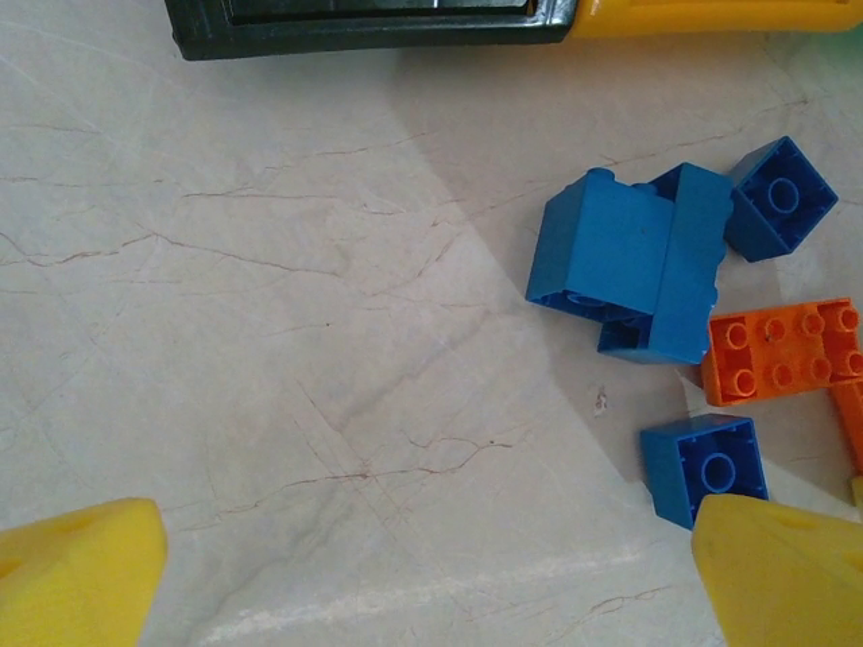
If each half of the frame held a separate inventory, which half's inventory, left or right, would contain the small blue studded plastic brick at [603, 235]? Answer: Right.
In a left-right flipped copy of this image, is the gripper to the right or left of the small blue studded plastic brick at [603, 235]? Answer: Right.
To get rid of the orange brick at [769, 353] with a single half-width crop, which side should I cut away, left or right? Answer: Right.
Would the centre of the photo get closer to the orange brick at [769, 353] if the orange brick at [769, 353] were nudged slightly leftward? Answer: Yes.
